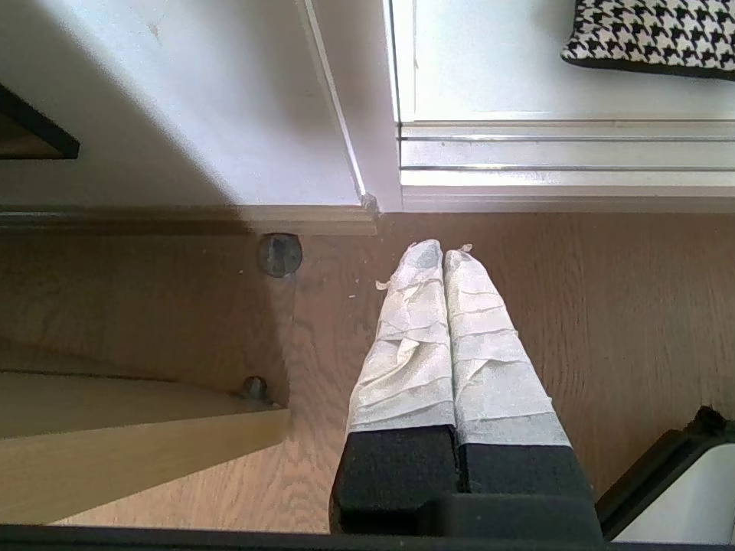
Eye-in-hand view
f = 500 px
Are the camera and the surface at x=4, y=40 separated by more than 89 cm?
No
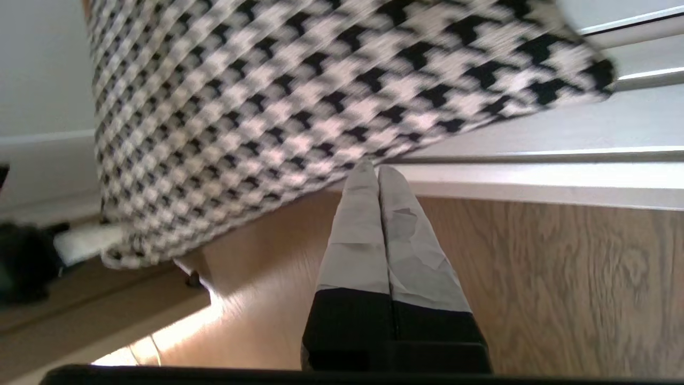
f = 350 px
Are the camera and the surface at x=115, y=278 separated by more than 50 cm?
Yes
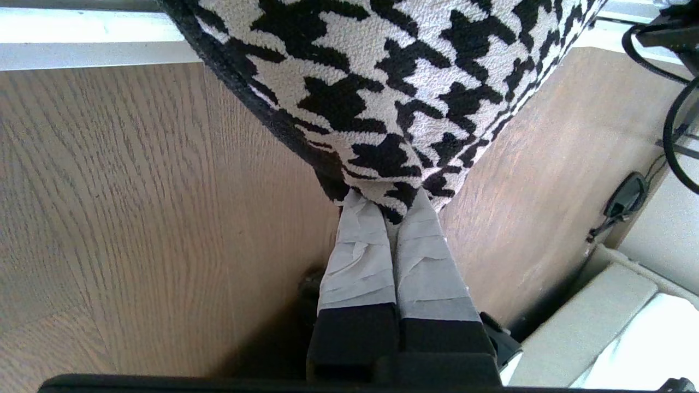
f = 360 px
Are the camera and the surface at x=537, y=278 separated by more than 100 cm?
Yes
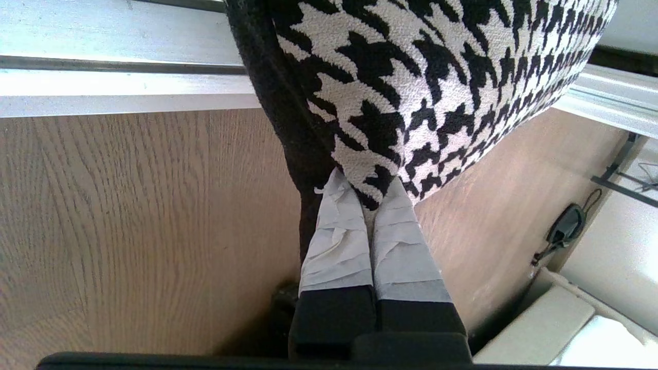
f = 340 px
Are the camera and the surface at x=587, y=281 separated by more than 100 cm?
Yes
